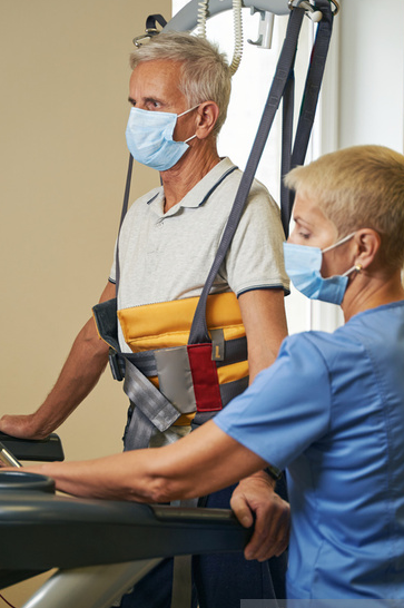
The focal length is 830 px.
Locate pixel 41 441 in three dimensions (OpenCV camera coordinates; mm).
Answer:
(-344, 295, 1760)

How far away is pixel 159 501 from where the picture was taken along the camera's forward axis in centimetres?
111

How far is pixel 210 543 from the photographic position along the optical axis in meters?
1.11

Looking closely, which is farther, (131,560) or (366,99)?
(366,99)

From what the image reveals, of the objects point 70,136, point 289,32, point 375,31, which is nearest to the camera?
point 289,32

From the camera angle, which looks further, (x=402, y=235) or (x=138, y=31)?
(x=138, y=31)

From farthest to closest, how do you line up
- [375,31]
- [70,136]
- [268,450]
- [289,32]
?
[375,31] > [70,136] > [289,32] > [268,450]

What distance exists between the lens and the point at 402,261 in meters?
1.17

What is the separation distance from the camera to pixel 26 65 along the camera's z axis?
2420 mm

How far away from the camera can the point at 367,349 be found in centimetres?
105

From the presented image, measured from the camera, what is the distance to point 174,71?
1649mm

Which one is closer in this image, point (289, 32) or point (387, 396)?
point (387, 396)

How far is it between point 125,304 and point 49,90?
1.05 meters

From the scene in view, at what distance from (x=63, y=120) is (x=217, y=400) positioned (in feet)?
4.09

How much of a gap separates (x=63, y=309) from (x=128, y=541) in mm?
1498

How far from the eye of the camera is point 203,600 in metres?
1.52

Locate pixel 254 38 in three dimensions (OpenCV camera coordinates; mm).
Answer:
(116, -587, 1856)

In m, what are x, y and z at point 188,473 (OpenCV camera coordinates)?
(-0.02, 0.22, 1.08)

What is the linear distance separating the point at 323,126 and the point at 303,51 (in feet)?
0.97

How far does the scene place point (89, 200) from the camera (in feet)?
8.20

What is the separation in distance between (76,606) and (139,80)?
41.2 inches

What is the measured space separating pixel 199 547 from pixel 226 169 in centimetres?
82

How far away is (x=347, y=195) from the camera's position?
1.13 meters
